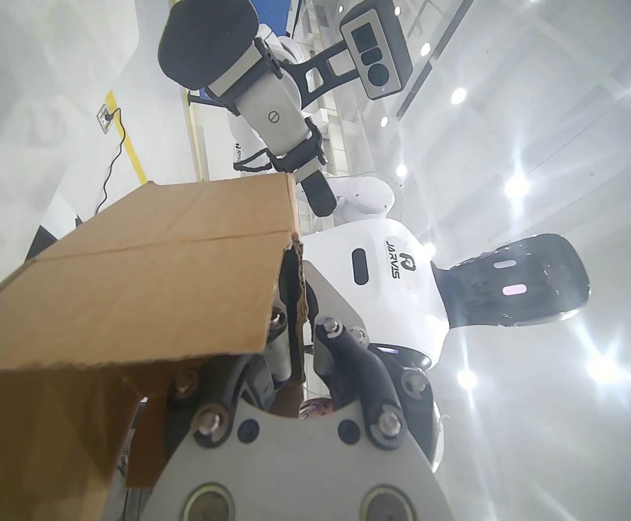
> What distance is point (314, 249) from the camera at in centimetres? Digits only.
44
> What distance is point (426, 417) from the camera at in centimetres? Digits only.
6
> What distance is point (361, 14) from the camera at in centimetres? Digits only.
16
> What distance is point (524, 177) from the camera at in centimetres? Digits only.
308
